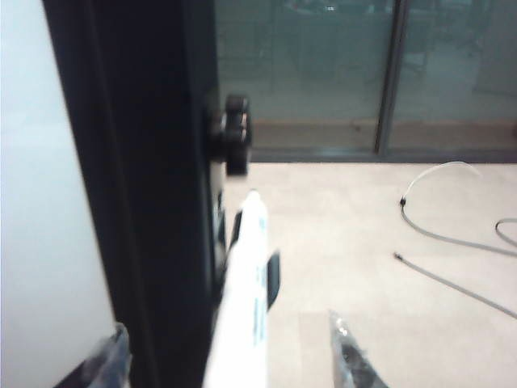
Measured sideways from the fingers, the position of the pen at column 244, row 300 is 3 mm right.
For the TCP to aim directly at the black clamp at column 233, row 130, the required in-plane correction is 1 mm right and 47 mm up.
The black clamp at column 233, row 130 lies ahead of the gripper tips, along the gripper axis, by 25 mm.
